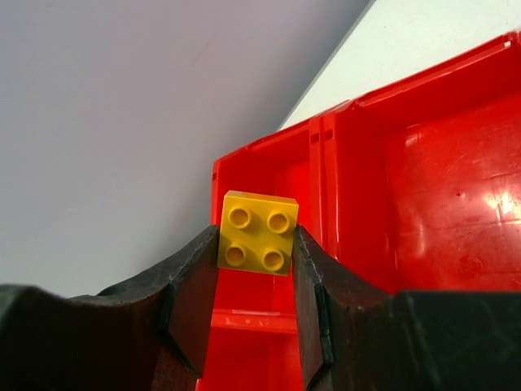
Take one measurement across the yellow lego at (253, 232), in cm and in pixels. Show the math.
Actual size ≈ 3.0 cm
Edges: (220, 228), (292, 237)
Apparent size = √((292 − 220)² + (237 − 228)²) = 73 px
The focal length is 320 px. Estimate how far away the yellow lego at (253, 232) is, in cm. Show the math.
Depth = focal length × actual size / apparent size = 320 × 3.0 / 73 = 13.2 cm
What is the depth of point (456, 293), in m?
0.03
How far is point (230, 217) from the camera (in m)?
0.13
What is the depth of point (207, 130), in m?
0.38
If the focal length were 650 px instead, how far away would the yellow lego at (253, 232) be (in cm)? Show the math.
Depth = focal length × actual size / apparent size = 650 × 3.0 / 73 = 26.7 cm
